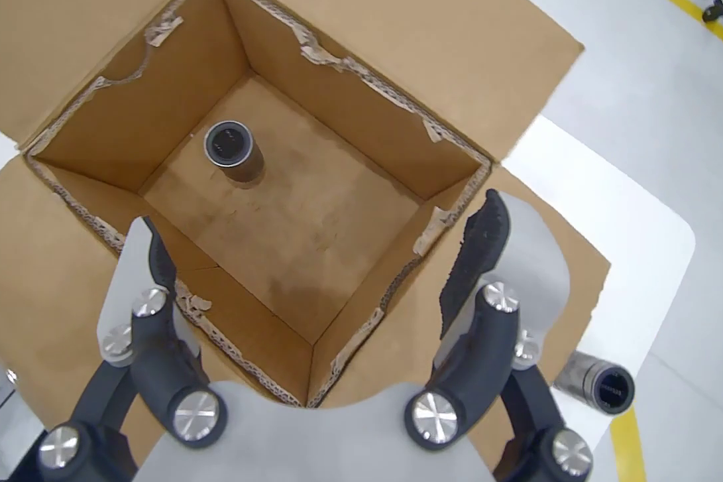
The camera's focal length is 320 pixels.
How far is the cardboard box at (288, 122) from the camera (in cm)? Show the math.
Real size: about 42.4 cm
Endpoints: (18, 156), (551, 91)
Apparent size = sqrt((551 - 18)^2 + (156 - 91)^2) = 537 px
Distance = focal length * real size / apparent size = 320 * 42.4 / 537 = 25.3 cm
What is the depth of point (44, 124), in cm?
24.3
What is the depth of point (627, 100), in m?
1.121
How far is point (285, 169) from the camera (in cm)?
39.4
